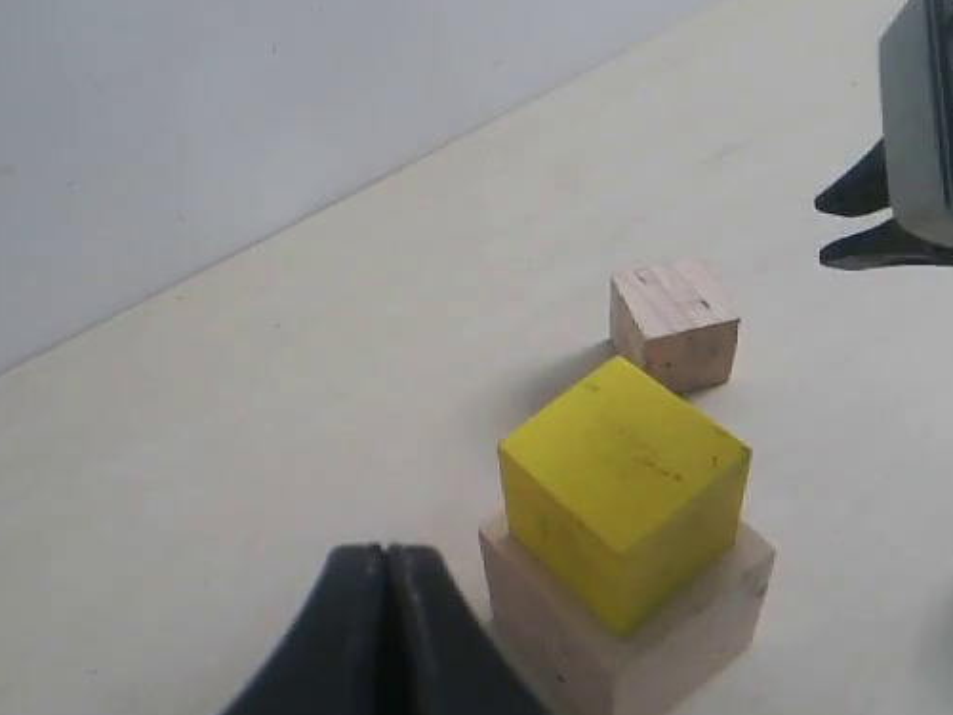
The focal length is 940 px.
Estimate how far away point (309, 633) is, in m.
0.092
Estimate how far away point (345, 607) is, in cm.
9.7
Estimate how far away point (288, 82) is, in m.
0.577
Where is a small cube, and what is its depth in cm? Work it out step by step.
Pixel: (673, 317)
Edge pixels: (612, 340), (738, 318)
Span in the image = sqrt((738 - 612)^2 + (340 - 318)^2) = 128 px
Real span: about 6.8 cm
Distance = focal length * real span / span in the image = 940 * 6.8 / 128 = 49.9 cm
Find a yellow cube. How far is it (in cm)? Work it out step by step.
Pixel: (622, 479)
Edge pixels: (547, 407), (706, 566)
Span in the image = sqrt((706 - 547)^2 + (566 - 407)^2) = 225 px
Real span: about 8.1 cm
Distance = focal length * real span / span in the image = 940 * 8.1 / 225 = 33.8 cm
